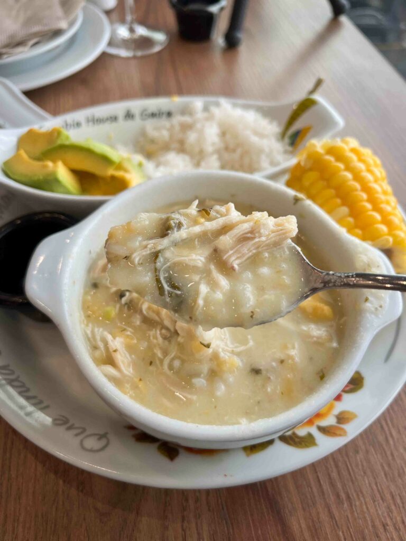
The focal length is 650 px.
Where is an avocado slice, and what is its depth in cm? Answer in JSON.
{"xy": [85, 156], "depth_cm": 37.6}
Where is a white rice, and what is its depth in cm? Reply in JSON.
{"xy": [211, 141], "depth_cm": 42.9}
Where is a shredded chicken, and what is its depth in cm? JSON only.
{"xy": [254, 239], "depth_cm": 27.3}
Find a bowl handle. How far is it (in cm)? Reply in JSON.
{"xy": [48, 273], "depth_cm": 28.4}
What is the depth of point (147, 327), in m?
0.301
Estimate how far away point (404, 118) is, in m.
0.494
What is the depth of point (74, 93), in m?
0.494
